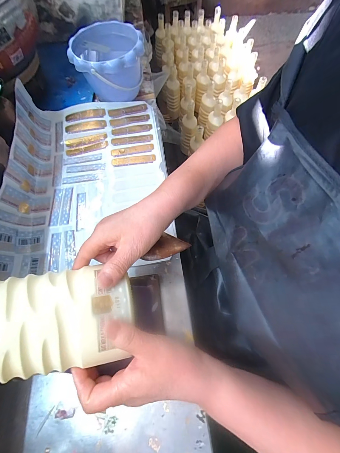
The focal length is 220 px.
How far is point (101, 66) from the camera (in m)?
0.439
